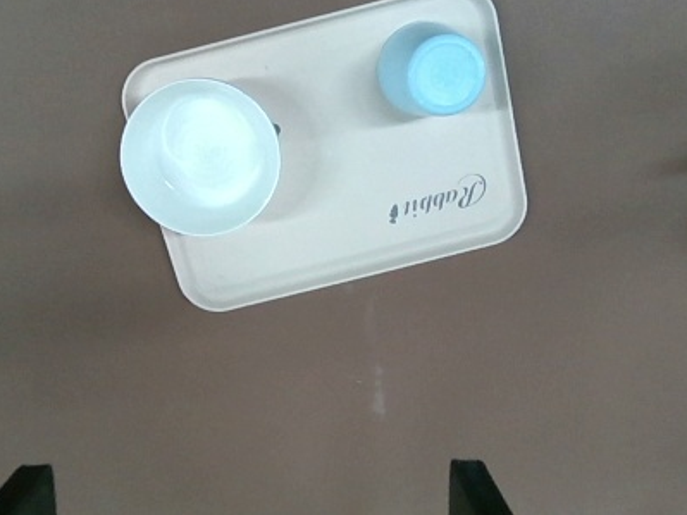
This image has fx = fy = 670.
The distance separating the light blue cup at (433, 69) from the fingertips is 0.35 metres.
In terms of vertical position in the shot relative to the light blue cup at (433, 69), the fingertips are further down.
